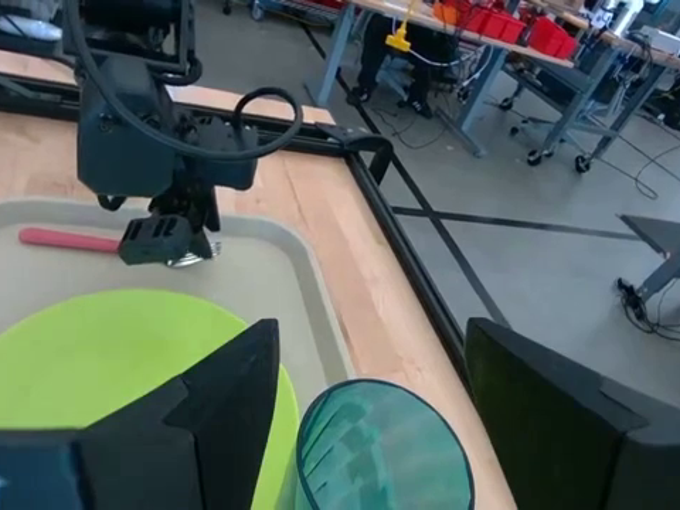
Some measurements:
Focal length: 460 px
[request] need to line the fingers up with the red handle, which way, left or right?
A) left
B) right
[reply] A)
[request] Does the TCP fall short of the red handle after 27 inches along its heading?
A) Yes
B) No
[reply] B)
